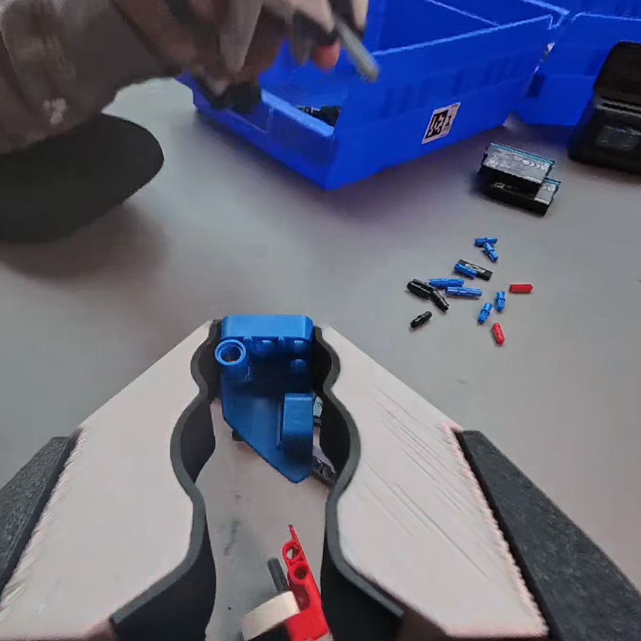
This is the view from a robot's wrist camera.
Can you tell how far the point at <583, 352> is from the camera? Roughly 335 mm from the viewpoint.
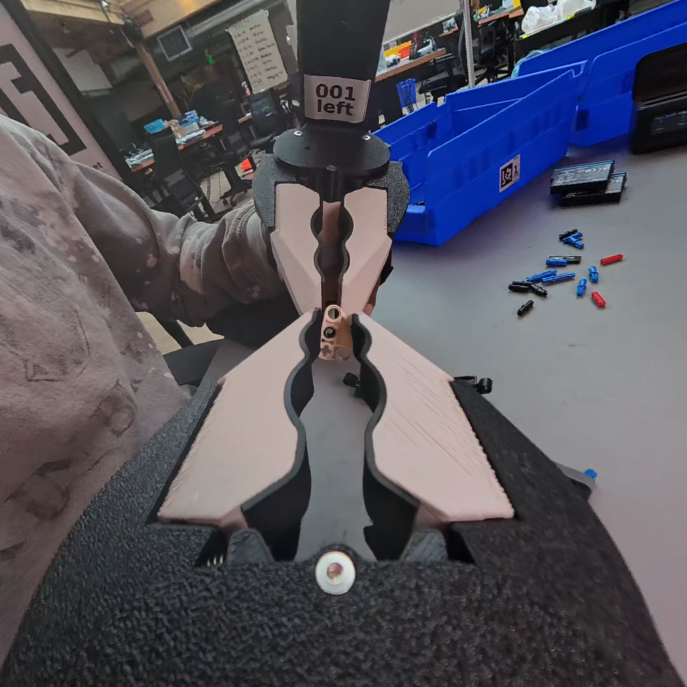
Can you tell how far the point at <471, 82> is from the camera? Roughly 2058 mm from the viewpoint.
